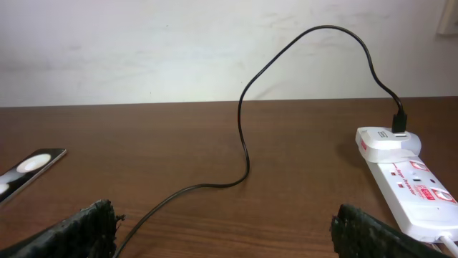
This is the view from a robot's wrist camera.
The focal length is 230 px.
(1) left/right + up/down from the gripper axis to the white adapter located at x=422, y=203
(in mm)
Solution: It's 220 millimeters right and 113 millimeters down in the gripper's frame.
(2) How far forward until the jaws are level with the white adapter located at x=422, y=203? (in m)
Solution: That'd be 0.131 meters.
